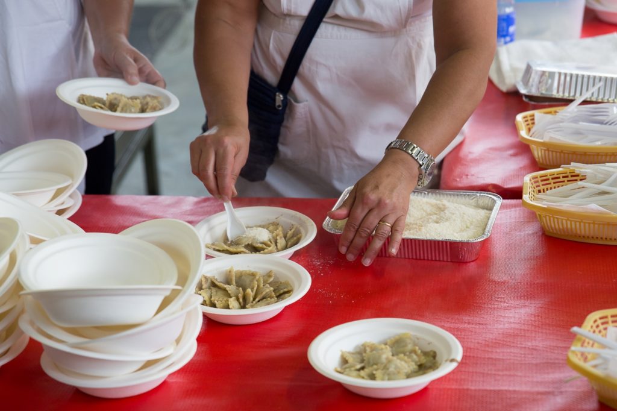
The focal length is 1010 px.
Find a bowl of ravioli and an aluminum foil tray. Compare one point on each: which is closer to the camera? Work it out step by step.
Bowl of ravioli: at (384, 356), depth ~ 110.7 cm
Aluminum foil tray: at (440, 244), depth ~ 134.5 cm
Depths: 110.7 < 134.5
Answer: bowl of ravioli
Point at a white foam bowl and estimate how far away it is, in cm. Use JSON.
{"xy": [98, 278], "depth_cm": 112.0}
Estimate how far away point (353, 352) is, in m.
1.140
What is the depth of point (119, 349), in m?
1.061
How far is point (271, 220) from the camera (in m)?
1.490
